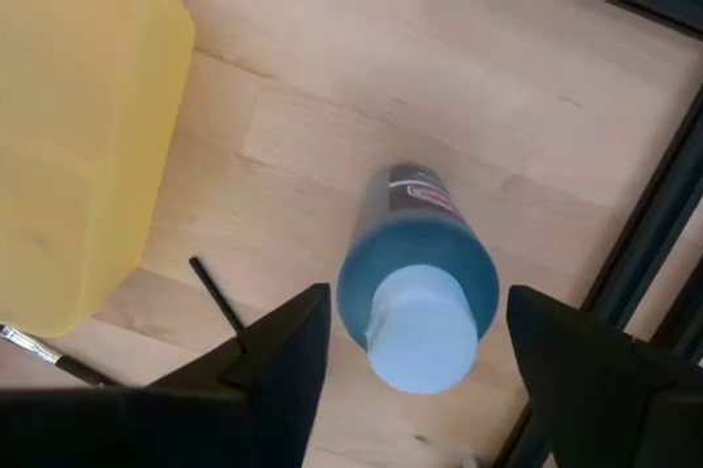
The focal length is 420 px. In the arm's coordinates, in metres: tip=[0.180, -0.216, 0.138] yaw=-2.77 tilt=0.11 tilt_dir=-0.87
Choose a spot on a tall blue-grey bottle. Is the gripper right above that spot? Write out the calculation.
Tall blue-grey bottle: at (417, 281)
Spot straight below the gripper: (425, 302)
Error right in the image ≈ -0.002 m
Error up in the image ≈ 0.007 m
Image right, in the arm's axes = (cos(yaw), sin(yaw)) = (cos(-2.77), sin(-2.77)) = (-0.932, -0.363)
Image up, in the arm's axes = (-sin(yaw), cos(yaw)) = (0.363, -0.932)
Move = error right * image right + error up * image up = -0.002 * (-0.932, -0.363) + 0.007 * (0.363, -0.932) = (0.004, -0.006) m
New position = tip + move = (0.180, -0.216) + (0.004, -0.006) = (0.184, -0.222) m
Distance to move = sqrt(0.004^2 + (-0.006)^2) = 0.007 m
Lined up (within 0.02 m)? 0.007 < 0.02, so yes
